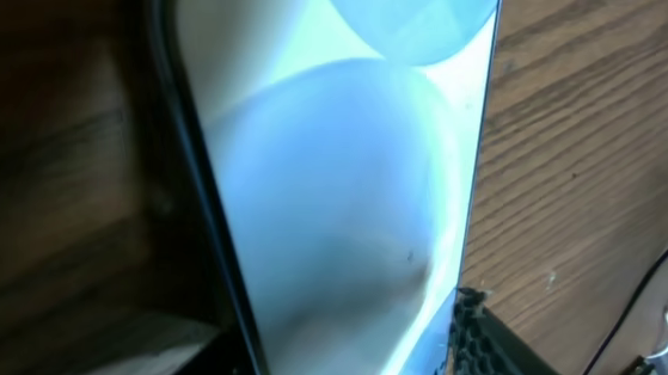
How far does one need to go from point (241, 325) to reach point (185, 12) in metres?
0.06

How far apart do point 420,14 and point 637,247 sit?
27.7 cm

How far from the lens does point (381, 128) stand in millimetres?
74

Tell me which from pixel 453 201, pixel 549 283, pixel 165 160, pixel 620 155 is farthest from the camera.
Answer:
pixel 549 283

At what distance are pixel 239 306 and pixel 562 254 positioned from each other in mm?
173

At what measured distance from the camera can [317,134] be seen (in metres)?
0.07

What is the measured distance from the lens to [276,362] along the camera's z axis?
82 mm

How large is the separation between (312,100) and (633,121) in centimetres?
16.4

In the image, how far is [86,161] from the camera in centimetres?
6.2

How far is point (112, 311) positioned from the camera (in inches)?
2.98

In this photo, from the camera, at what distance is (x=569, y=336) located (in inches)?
10.43

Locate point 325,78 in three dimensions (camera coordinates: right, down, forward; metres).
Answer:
(-0.001, -0.018, 0.064)

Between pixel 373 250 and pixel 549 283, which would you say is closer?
pixel 373 250

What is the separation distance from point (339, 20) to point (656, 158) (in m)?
0.22

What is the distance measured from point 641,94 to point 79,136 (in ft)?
0.63

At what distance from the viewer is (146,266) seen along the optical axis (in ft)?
0.25

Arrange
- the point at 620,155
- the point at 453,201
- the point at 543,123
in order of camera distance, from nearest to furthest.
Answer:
the point at 453,201 → the point at 543,123 → the point at 620,155

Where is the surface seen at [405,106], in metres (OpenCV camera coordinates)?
(0.014, -0.016, 0.075)

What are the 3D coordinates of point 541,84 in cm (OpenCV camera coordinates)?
(6.3, -3.1, 11.4)

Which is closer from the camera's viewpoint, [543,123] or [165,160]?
[165,160]

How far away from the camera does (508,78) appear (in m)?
0.10

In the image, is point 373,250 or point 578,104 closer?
point 373,250

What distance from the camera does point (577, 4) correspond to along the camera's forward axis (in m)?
0.11
